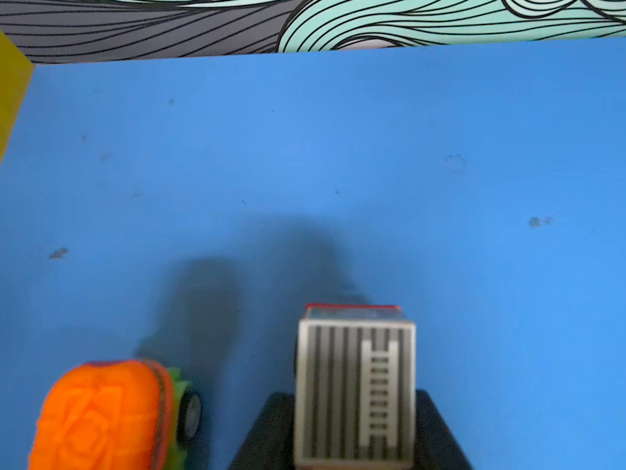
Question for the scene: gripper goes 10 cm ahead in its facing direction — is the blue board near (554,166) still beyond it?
nope
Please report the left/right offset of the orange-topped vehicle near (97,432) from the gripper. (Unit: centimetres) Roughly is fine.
6 cm left
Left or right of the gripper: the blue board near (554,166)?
right
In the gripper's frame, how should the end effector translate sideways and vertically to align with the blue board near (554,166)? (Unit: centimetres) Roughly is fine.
9 cm right, 4 cm up
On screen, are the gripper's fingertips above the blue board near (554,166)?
nope
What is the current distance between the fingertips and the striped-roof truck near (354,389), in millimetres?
~25 mm
